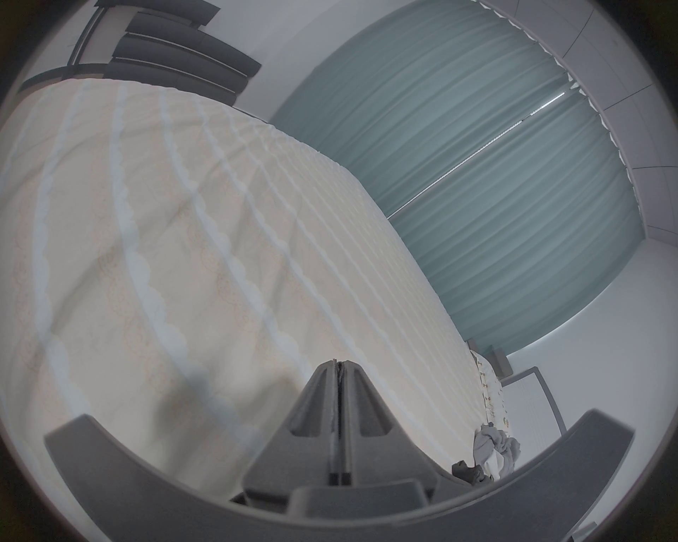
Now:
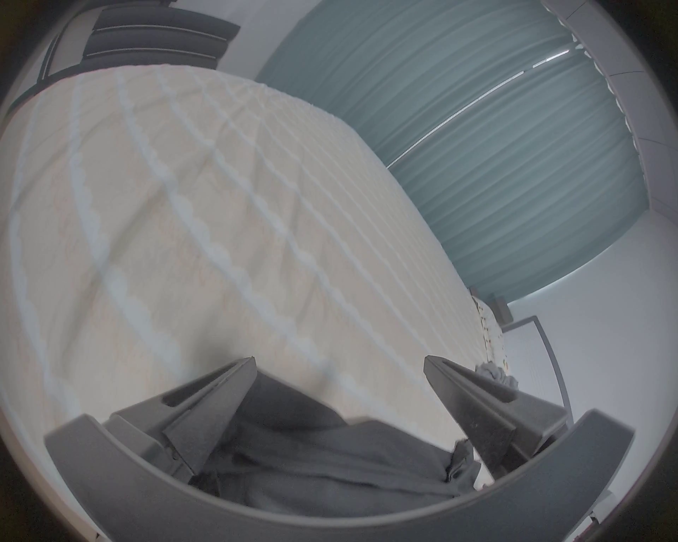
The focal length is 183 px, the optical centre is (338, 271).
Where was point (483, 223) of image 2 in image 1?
[481, 275]
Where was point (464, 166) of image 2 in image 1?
[464, 218]
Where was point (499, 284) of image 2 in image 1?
[497, 336]
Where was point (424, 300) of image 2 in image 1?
[423, 371]
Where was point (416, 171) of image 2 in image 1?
[416, 223]
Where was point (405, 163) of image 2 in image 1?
[405, 215]
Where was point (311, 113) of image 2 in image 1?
[316, 161]
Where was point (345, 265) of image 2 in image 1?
[335, 346]
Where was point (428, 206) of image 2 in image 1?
[427, 258]
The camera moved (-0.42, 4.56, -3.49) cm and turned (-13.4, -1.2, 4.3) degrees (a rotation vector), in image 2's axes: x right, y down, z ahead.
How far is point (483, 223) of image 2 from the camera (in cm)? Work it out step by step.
Same point in image 1: (481, 275)
Lens distortion: too large to triangulate
Depth: about 118.9 cm
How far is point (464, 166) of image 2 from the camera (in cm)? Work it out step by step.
Same point in image 1: (464, 218)
Lens distortion: too large to triangulate
Depth: about 104.1 cm
